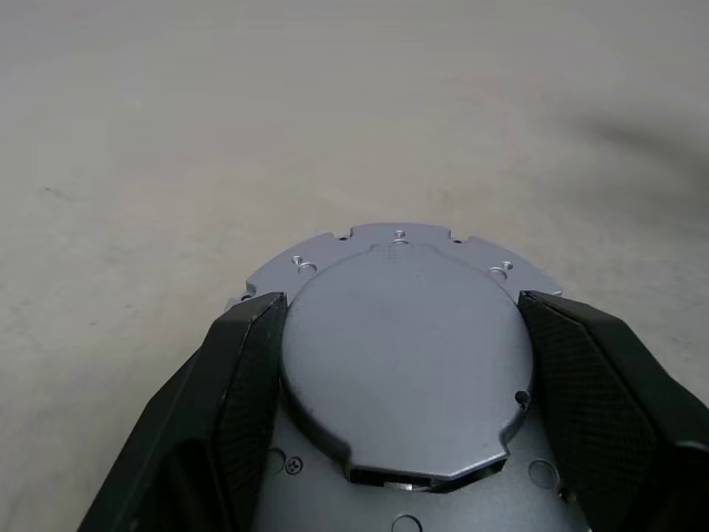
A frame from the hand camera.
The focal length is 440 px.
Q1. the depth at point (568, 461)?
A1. 0.075 m.

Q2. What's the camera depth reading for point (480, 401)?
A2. 0.078 m.

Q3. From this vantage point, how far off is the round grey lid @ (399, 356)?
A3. 0.084 m.

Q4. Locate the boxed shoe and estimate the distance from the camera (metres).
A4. No boxed shoe in this image.

